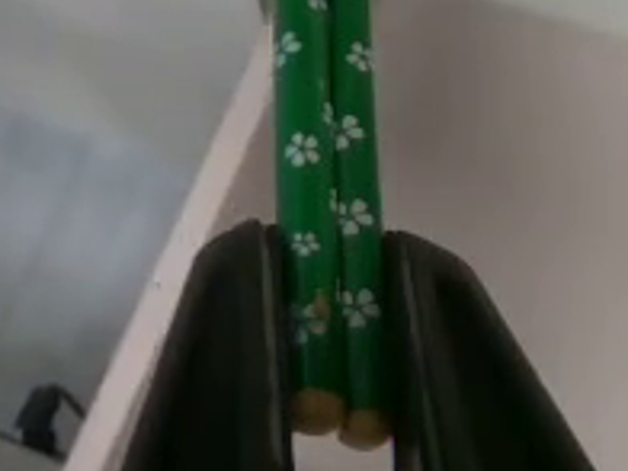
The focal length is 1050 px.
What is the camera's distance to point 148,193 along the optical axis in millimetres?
1089

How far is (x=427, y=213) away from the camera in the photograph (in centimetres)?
66.8

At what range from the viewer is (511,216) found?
0.68 metres

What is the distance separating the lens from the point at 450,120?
685mm

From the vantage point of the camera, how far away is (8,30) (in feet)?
2.70

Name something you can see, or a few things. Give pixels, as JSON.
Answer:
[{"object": "chopsticks", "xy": [322, 100]}]

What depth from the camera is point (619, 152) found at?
0.68 meters

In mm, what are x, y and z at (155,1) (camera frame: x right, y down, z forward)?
(-99, -144, 663)

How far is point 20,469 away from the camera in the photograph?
2.662ft

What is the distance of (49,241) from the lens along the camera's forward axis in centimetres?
108.6

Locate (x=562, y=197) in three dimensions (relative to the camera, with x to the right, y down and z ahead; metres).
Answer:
(0.155, -0.023, 0.678)
